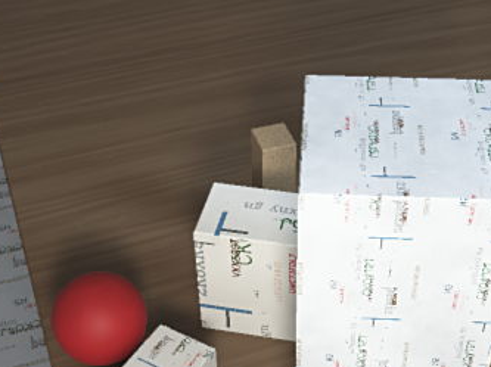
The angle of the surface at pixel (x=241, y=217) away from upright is 90 deg.
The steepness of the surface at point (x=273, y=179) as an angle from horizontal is 90 deg.
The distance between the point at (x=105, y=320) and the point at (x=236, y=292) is 95 millimeters.
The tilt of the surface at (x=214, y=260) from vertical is 0 deg.
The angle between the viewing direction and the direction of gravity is 50 deg.
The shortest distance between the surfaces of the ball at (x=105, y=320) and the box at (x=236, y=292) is 39 millimeters.
